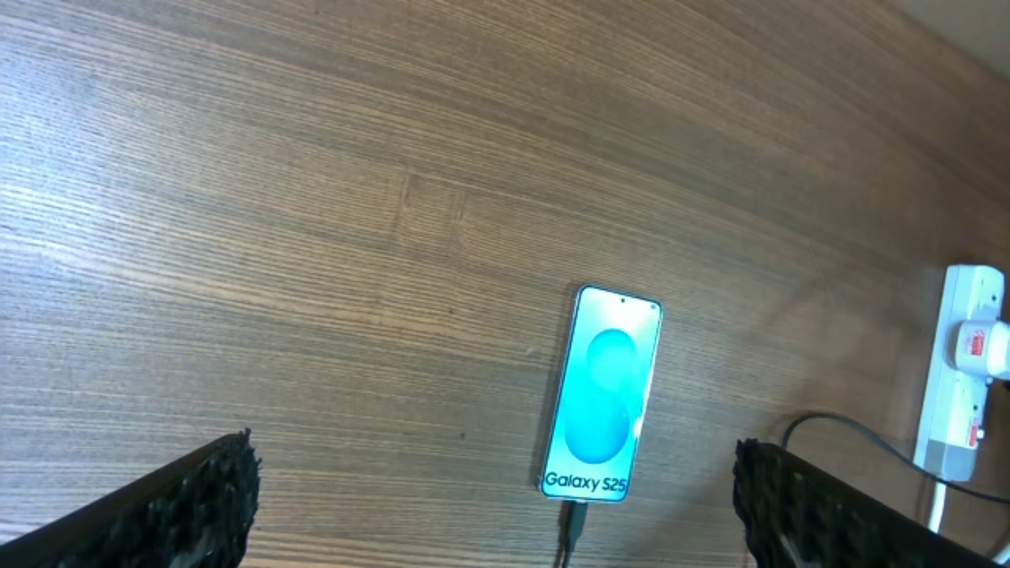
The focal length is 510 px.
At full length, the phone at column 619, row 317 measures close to 14.6 centimeters.
